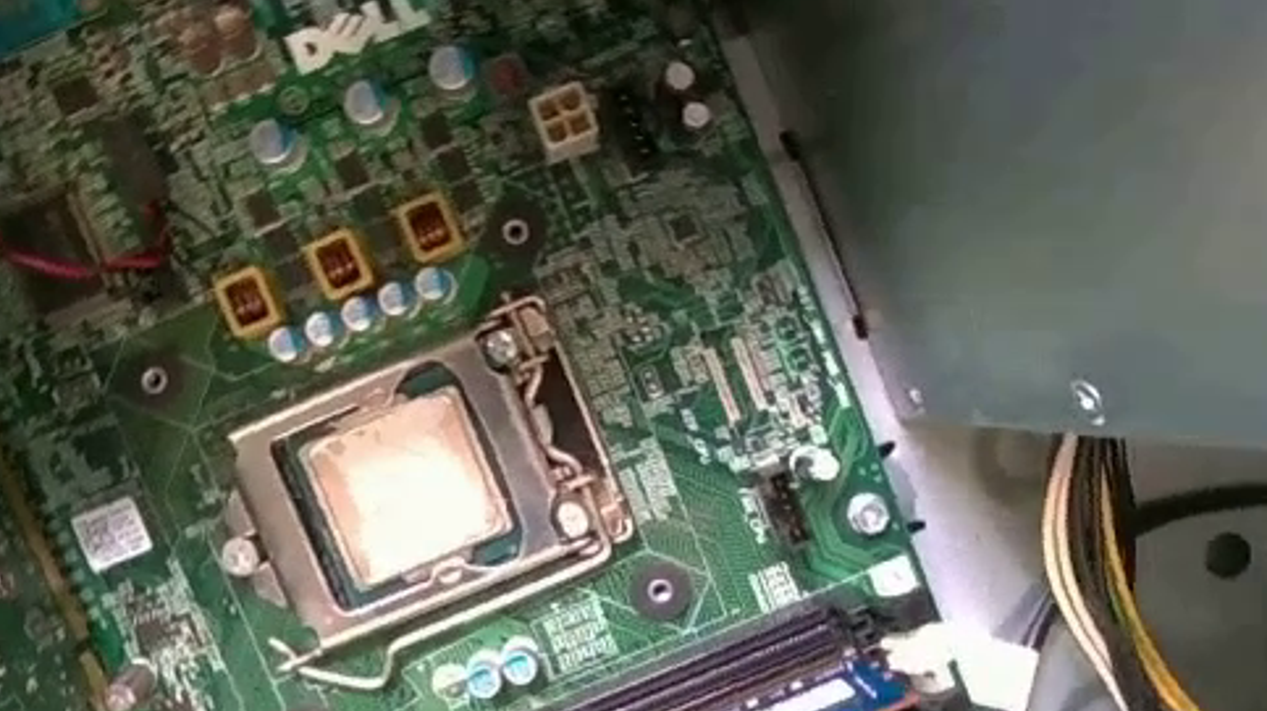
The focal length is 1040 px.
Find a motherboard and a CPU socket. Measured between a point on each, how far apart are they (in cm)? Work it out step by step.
Motherboard: pixel (318, 402), depth ≈ 19.7 cm
CPU socket: pixel (439, 489), depth ≈ 19.7 cm
Offset in the image plane ≈ 2.8 cm
Depth offset = 19.7 - 19.7 = 0.0 cm
Total distance = √(offset in the image plane² + depth offset²) = √(2.8² + 0.0²) = 2.8 cm
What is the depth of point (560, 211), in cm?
19.8
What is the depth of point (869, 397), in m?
0.211
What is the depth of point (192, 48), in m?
0.189
